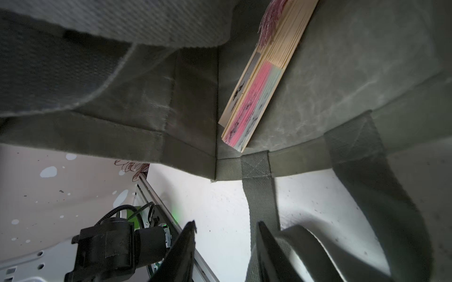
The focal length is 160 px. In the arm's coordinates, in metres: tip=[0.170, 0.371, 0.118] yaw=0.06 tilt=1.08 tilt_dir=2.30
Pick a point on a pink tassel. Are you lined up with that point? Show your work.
Pink tassel: pixel (269, 21)
Going straight down, the gripper lands at: (303, 215)
Offset right in the picture ≈ 0.003 m
Offset up in the picture ≈ 0.208 m
Picture right, in the arm's axes = (cos(yaw), sin(yaw)) = (cos(0.06), sin(0.06)) = (0.998, 0.060)
Picture up, in the arm's axes = (-sin(yaw), cos(yaw)) = (-0.060, 0.998)
Move = offset right × picture right + offset up × picture up = 0.003 × (0.998, 0.060) + 0.208 × (-0.060, 0.998) = (-0.009, 0.208) m
Target = tip + move = (0.170, 0.371) + (-0.009, 0.208) = (0.161, 0.579) m
Length of the move = √((-0.009)² + 0.208²) = 0.208 m
Lined up (within 0.02 m)? 0.208 ≥ 0.02, so no
